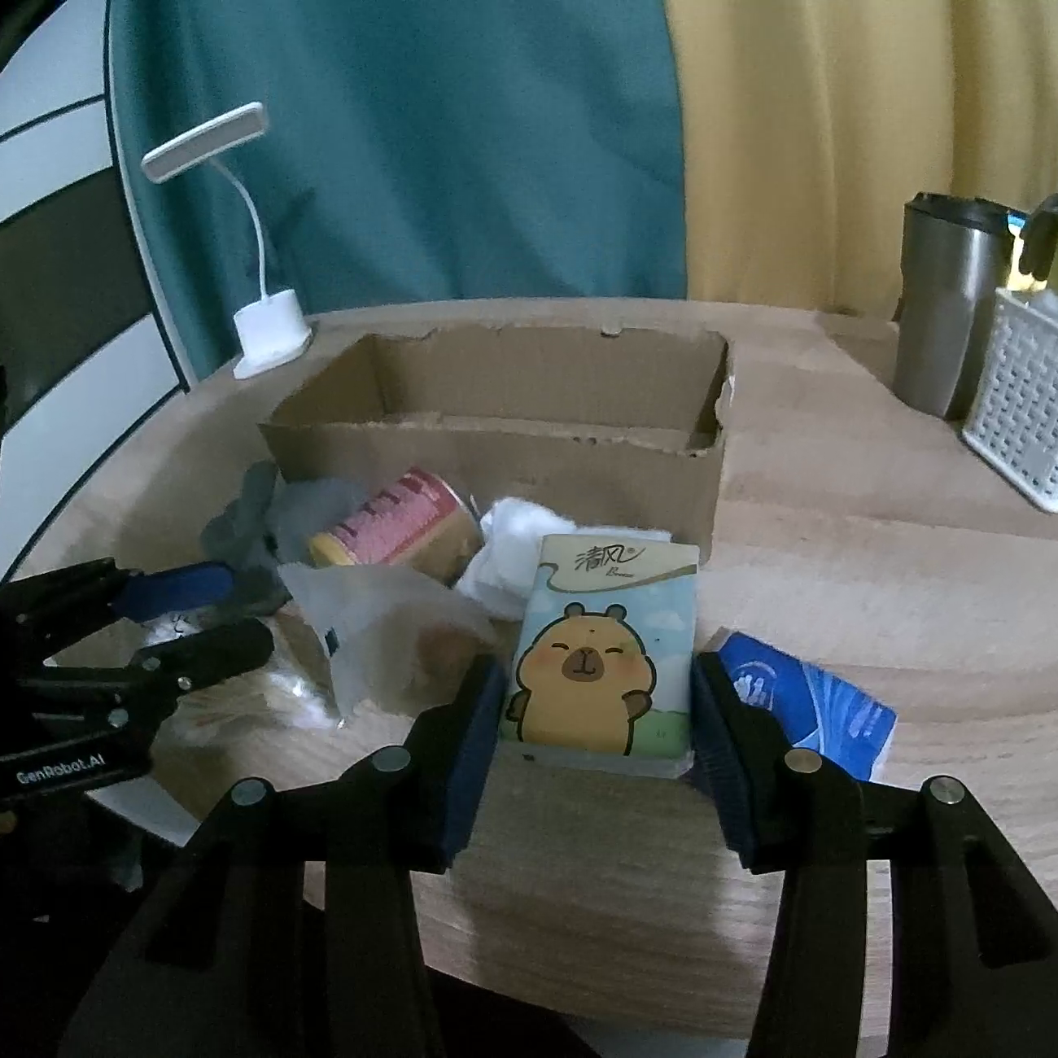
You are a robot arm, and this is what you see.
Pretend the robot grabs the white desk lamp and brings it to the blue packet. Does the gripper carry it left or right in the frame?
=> Right
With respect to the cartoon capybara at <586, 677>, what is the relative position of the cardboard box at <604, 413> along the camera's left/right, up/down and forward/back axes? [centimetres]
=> Right: 0.8 cm, up: 11.0 cm, forward: 20.0 cm
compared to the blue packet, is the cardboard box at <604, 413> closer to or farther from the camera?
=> Farther
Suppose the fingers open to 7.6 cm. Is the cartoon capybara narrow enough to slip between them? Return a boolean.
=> True
